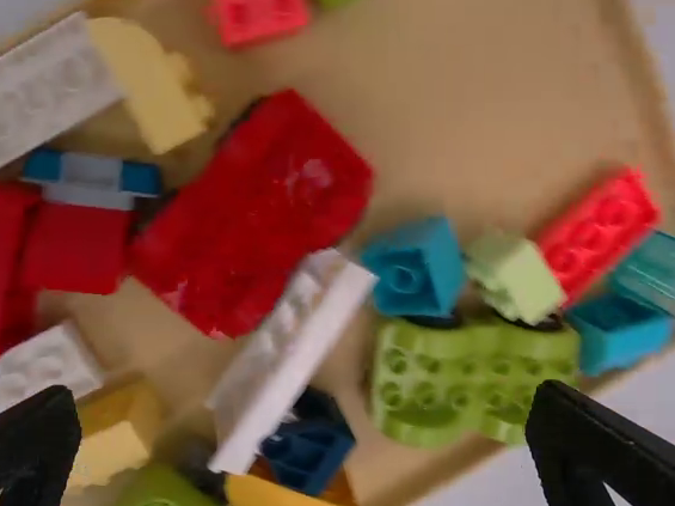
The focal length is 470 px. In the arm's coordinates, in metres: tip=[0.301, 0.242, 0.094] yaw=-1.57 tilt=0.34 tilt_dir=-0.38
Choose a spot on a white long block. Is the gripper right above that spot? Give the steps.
White long block: pixel (289, 363)
Going straight down, the gripper lands at: (274, 294)
Offset right in the image ≈ 0.005 m
Offset up in the image ≈ -0.027 m
Image right, in the arm's axes = (cos(yaw), sin(yaw)) = (cos(-1.57), sin(-1.57)) = (0.001, -1.000)
Image up, in the arm's axes = (-sin(yaw), cos(yaw)) = (1.000, 0.001)
Move = offset right × image right + offset up × image up = 0.005 × (0.001, -1.000) + (-0.027) × (1.000, 0.001) = (-0.027, -0.005) m
Goal = tip + move = (0.301, 0.242) + (-0.027, -0.005) = (0.274, 0.237) m
Distance to move = √((-0.027)² + (-0.005)²) = 0.027 m
Lined up (within 0.02 m)? 0.027 ≥ 0.02, so no
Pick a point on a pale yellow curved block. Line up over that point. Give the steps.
Pale yellow curved block: pixel (157, 83)
Going straight down, the gripper lands at: (274, 294)
Offset right in the image ≈ -0.040 m
Offset up in the image ≈ 0.079 m
Image right, in the arm's axes = (cos(yaw), sin(yaw)) = (cos(-1.57), sin(-1.57)) = (0.001, -1.000)
Image up, in the arm's axes = (-sin(yaw), cos(yaw)) = (1.000, 0.001)
Move = offset right × image right + offset up × image up = -0.040 × (0.001, -1.000) + 0.079 × (1.000, 0.001) = (0.079, 0.040) m
Goal = tip + move = (0.301, 0.242) + (0.079, 0.040) = (0.380, 0.282) m
Distance to move = √(0.079² + 0.040²) = 0.089 m
Lined up before the move (within 0.02 m)? 0.089 ≥ 0.02, so no
